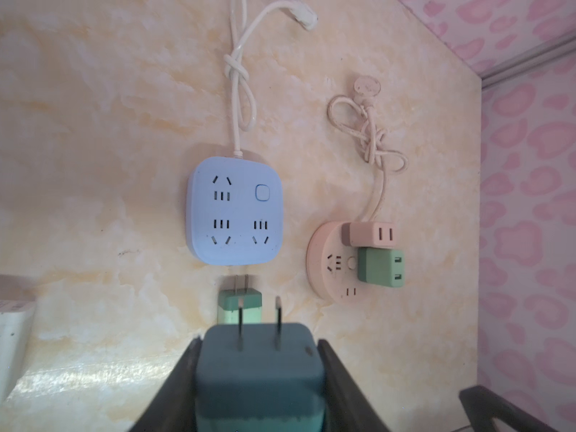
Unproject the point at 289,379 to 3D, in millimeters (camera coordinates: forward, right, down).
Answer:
(74, 0, 47)

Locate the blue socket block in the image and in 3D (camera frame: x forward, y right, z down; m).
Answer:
(234,211), at (0.230, -0.054, -0.004)

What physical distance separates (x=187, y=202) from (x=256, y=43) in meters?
0.204

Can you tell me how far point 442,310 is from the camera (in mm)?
487

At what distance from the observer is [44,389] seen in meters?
0.164

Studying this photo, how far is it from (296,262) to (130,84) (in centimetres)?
25.0

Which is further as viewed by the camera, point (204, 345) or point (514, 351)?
point (514, 351)

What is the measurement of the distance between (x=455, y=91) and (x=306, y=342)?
2.168ft

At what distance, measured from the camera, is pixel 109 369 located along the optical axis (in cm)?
18.9

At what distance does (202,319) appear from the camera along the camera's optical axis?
0.775 ft

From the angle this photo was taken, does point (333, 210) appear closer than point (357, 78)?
Yes

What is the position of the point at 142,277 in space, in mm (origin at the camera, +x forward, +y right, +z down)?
(207, -135, 53)

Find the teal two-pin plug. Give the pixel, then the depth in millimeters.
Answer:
(258, 370), 74 millimeters

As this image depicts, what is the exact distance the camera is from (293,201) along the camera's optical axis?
12.17 inches

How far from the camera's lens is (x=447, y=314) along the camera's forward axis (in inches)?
19.53

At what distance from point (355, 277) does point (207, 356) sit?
0.269m

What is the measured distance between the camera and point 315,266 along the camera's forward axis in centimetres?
29.7

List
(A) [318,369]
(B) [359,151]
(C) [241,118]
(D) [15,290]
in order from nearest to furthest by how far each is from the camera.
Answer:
1. (A) [318,369]
2. (D) [15,290]
3. (C) [241,118]
4. (B) [359,151]

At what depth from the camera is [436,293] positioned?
479 millimetres
